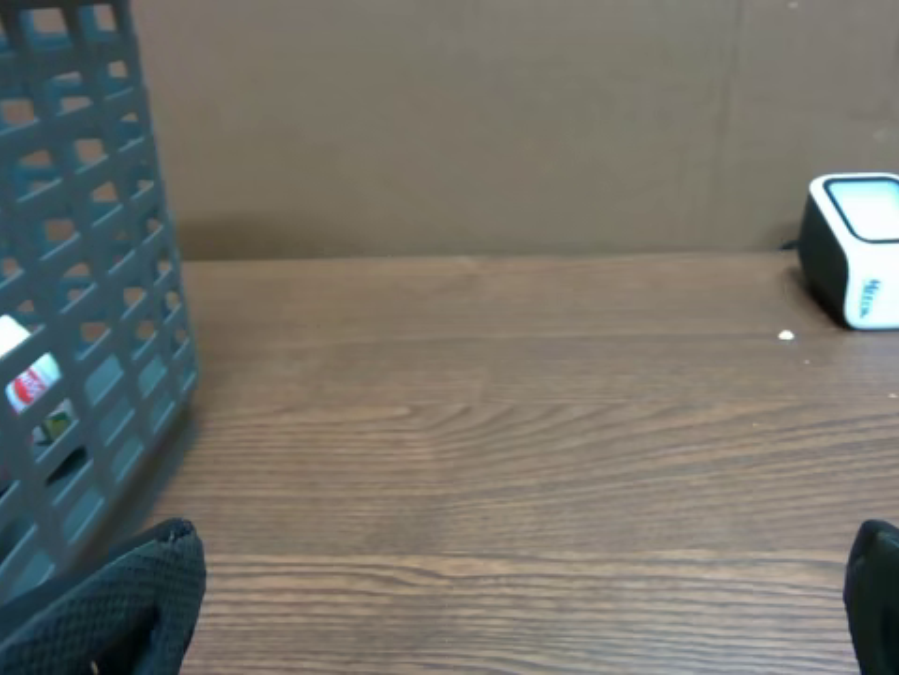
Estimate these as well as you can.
The three-part move needed to put the fingertips on the grey basket at (45, 240) is 18.4 centimeters to the left, 0.3 centimeters up and 15.8 centimeters forward.
